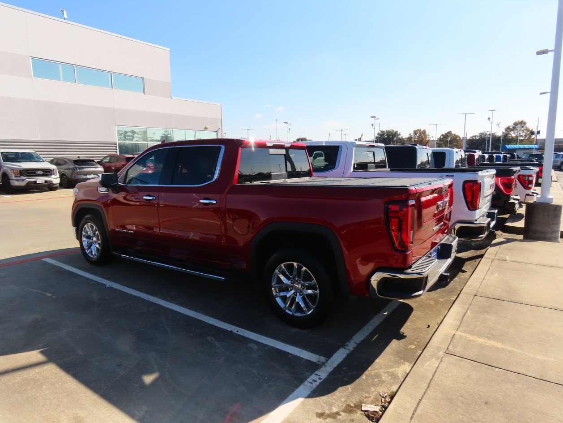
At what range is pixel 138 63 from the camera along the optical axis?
26.8m

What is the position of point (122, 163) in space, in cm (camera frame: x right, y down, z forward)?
(-838, -253, 1948)

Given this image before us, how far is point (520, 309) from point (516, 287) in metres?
0.75

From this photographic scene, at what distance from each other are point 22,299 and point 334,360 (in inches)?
157

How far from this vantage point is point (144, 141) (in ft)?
90.5

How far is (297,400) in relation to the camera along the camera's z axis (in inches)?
110

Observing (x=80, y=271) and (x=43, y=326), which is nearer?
(x=43, y=326)

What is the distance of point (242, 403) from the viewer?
9.01 feet

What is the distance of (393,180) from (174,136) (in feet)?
90.5

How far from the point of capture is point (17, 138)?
20.8 metres

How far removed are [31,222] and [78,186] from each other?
484 cm

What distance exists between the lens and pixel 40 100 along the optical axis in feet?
70.6

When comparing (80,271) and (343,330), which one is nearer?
(343,330)

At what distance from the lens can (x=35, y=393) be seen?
286cm

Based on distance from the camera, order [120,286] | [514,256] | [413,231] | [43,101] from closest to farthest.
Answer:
[413,231] < [120,286] < [514,256] < [43,101]

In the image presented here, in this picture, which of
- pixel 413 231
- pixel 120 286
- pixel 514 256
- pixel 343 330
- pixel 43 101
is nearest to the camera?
pixel 413 231

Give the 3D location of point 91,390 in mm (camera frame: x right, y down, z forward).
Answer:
(-1489, 1401, 2886)

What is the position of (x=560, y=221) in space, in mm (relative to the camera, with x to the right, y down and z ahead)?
(5444, 188, 7269)

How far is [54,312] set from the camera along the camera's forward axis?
4.28 meters

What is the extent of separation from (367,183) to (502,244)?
15.5ft

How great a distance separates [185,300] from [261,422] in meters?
2.35

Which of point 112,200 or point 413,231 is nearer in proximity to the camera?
point 413,231

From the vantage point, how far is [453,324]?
12.7 ft
